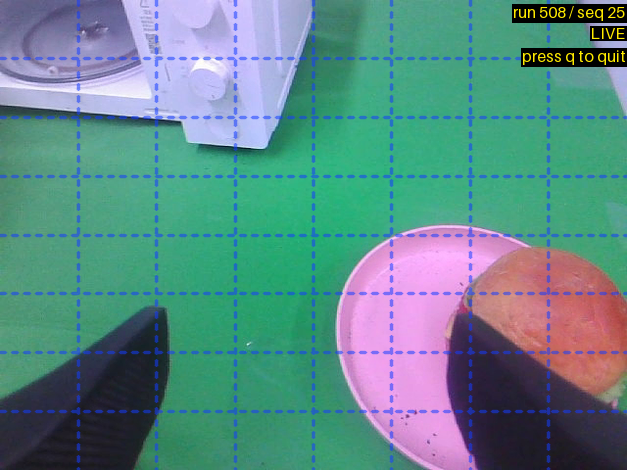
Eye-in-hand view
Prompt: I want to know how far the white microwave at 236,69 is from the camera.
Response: 45.7 centimeters

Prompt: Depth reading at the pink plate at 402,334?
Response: 40.6 centimeters

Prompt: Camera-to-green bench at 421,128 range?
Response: 57.0 centimeters

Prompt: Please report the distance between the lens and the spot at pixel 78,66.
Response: 57.3 centimeters

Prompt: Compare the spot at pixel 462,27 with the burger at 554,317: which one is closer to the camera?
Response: the burger at 554,317

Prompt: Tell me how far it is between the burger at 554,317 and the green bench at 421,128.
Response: 31.0 centimeters

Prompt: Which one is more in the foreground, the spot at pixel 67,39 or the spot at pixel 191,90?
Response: the spot at pixel 191,90

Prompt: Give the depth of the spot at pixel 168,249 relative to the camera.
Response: 47.0 centimeters

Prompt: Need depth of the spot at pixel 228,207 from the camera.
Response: 50.2 centimeters

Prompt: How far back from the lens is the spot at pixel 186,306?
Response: 42.9 centimeters

